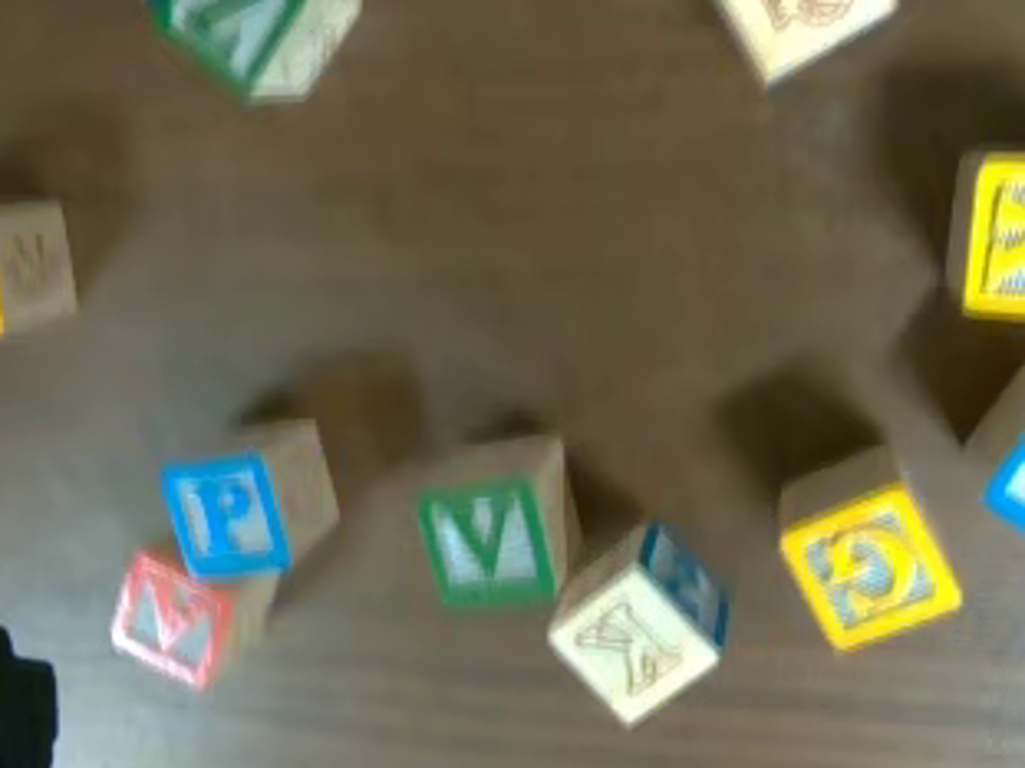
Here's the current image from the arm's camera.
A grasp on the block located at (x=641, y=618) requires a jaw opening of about 3.9 centimeters.
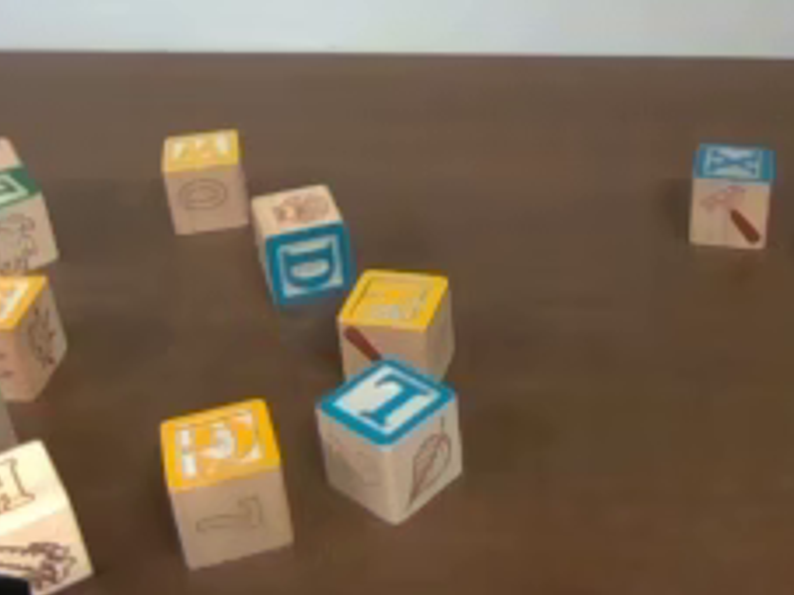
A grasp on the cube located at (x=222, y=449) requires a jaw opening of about 2.9 centimeters.
